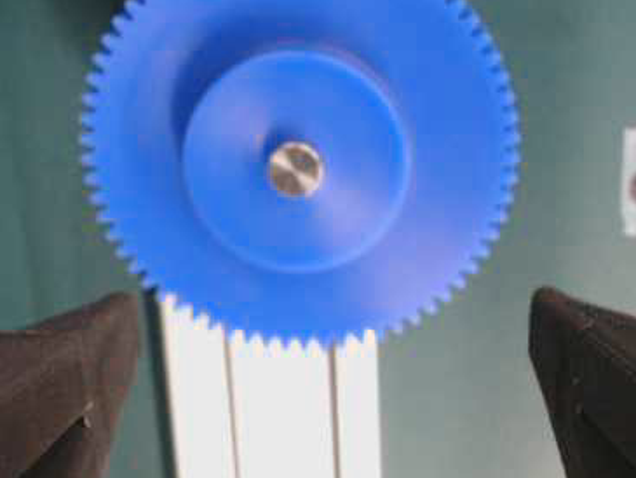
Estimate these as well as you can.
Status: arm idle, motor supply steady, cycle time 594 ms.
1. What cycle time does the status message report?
594 ms
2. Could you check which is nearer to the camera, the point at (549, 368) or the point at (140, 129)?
point at (549, 368)
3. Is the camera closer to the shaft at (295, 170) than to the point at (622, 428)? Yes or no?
No
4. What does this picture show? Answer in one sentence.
A large blue toothed gear with a metal pin at its centre sits above white strips on a green surface, with dark gripper fingers at the left and right edges.
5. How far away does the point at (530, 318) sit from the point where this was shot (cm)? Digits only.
16.1
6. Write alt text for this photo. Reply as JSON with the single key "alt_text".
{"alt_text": "Close-up of a blue gear with a round raised hub and a shiny metal centre, over a green surface with white strips, between two dark gripper fingers."}
